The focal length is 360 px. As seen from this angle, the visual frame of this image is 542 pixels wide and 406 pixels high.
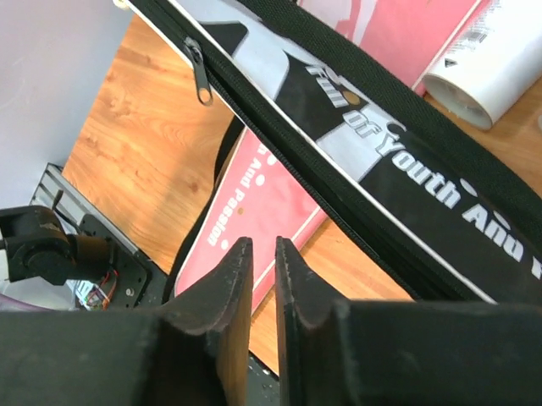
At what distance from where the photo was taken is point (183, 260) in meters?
0.426

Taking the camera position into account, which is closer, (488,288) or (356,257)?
(488,288)

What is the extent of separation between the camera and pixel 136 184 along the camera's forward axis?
54.3 centimetres

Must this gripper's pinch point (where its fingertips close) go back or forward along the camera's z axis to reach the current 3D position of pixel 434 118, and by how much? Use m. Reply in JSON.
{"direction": "forward", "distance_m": 0.105}

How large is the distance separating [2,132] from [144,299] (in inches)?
17.10

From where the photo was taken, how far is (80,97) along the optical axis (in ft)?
2.294

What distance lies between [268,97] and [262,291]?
23.9 centimetres

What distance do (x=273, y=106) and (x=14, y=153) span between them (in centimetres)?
68.7

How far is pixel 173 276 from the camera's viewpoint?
43.2cm

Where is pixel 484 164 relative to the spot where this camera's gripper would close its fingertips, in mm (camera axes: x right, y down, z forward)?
(159, -44, 106)

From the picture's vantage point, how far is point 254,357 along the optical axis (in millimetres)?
373

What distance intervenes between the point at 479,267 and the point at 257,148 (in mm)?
271

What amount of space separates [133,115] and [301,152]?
49.5 cm

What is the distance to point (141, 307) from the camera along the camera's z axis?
18.60 inches

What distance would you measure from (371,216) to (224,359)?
0.382 ft

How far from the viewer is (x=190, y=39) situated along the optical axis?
0.578ft

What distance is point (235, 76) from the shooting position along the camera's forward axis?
174 mm

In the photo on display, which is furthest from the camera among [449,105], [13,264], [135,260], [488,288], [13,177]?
[13,177]

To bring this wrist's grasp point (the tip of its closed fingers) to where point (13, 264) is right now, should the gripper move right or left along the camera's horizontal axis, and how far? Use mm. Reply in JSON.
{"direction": "left", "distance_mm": 283}

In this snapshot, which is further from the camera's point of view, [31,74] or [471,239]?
[31,74]

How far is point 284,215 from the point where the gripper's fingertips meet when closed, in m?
0.211

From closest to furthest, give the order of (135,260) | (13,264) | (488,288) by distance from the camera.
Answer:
(488,288) → (13,264) → (135,260)

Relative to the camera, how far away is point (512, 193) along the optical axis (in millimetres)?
252

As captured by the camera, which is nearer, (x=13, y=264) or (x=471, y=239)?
(x=471, y=239)

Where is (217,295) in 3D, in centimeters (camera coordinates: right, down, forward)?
(-1.3, 2.2, 8.6)

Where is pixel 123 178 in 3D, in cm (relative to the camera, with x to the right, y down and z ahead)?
(-23.3, -3.8, 56.5)

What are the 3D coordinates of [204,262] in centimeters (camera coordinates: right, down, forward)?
(-7.3, 6.6, 40.0)
